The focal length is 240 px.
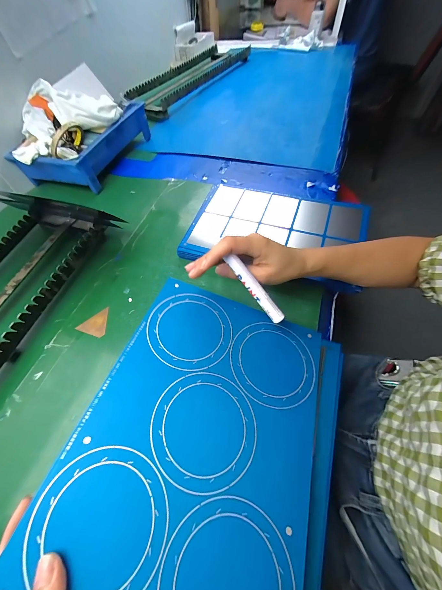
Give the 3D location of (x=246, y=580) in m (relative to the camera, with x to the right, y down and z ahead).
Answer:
(0.018, 0.213, 0.188)

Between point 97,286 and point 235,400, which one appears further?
point 97,286

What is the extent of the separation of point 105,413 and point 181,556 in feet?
0.40

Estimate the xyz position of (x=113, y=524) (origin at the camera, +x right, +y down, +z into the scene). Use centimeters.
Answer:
(-8.4, 17.7, 18.9)

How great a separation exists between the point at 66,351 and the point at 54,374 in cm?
3.4

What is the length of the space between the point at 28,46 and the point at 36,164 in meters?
0.28

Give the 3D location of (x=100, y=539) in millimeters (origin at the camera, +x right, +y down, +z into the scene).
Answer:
(-91, 183, 183)

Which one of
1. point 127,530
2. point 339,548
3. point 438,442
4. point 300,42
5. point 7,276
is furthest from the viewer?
point 300,42

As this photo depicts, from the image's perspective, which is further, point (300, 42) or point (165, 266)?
point (300, 42)

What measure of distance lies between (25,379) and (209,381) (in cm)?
27.0

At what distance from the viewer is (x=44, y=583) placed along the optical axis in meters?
0.16

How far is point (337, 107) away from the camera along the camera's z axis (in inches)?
28.71

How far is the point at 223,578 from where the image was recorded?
0.609ft

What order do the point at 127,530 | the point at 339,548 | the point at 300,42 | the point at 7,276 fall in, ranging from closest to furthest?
the point at 127,530, the point at 339,548, the point at 7,276, the point at 300,42

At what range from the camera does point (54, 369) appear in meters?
0.34

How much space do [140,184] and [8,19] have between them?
1.310 feet

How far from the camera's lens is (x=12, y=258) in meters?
0.47

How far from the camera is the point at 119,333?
362 mm

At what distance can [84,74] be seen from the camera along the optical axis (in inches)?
22.15

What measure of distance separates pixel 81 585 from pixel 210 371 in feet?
0.58

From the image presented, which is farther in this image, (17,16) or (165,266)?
(17,16)

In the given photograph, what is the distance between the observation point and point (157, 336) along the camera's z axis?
0.28 meters

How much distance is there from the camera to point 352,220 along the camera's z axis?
46.8 centimetres
